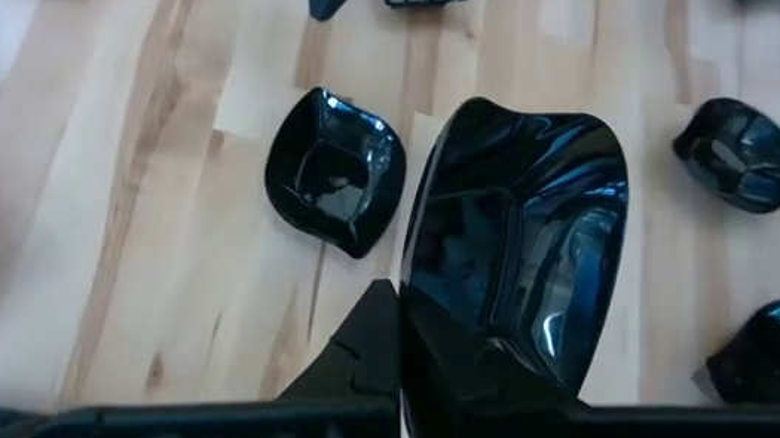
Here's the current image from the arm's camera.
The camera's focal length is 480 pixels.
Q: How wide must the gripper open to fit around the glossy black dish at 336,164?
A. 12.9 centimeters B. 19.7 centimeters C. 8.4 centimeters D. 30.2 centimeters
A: C
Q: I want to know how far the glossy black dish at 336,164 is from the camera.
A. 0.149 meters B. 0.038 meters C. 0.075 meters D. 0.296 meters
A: D
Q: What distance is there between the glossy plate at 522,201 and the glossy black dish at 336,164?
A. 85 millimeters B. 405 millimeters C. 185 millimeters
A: C
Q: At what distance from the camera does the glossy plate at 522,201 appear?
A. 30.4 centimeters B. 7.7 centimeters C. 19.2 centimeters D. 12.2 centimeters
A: D
